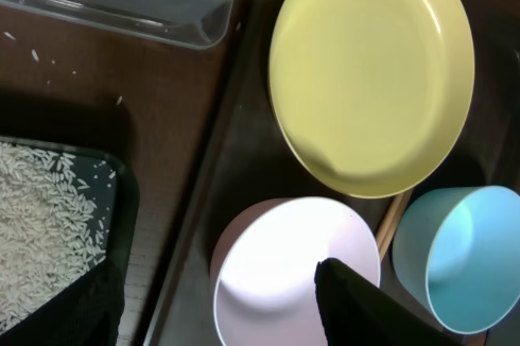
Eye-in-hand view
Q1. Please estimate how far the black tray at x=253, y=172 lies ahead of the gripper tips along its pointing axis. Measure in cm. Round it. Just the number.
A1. 15

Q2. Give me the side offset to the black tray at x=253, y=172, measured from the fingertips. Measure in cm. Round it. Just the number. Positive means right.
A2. +3

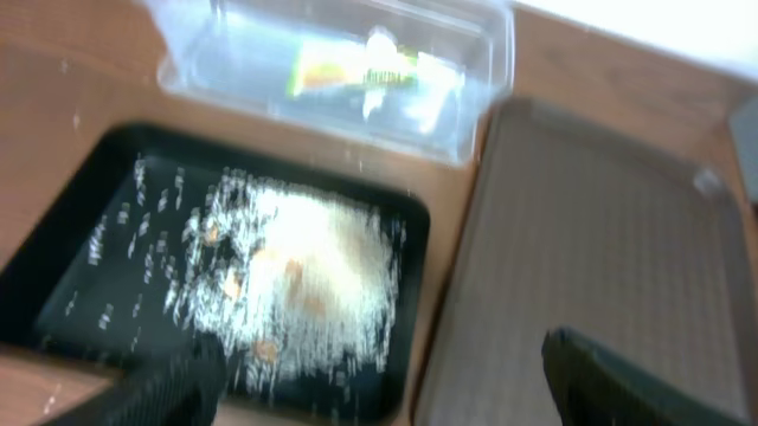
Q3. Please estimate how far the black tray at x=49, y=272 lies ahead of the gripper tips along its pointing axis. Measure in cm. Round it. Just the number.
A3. 15

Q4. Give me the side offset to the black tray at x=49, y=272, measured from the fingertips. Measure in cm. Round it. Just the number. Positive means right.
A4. -24

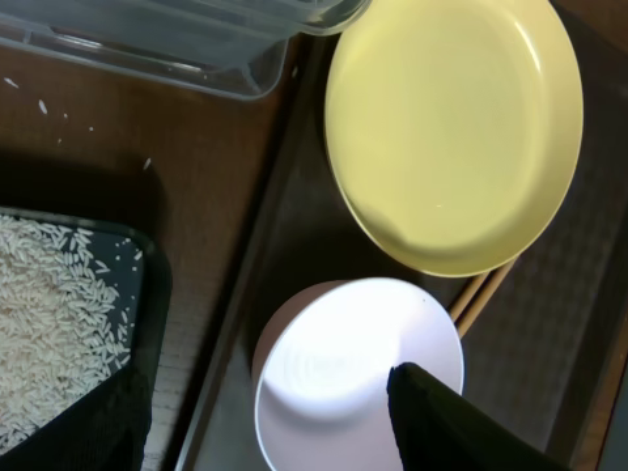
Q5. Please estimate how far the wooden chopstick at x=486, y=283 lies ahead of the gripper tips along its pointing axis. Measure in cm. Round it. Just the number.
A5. 18

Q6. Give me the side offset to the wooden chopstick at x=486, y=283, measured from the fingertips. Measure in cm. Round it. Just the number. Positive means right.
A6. +15

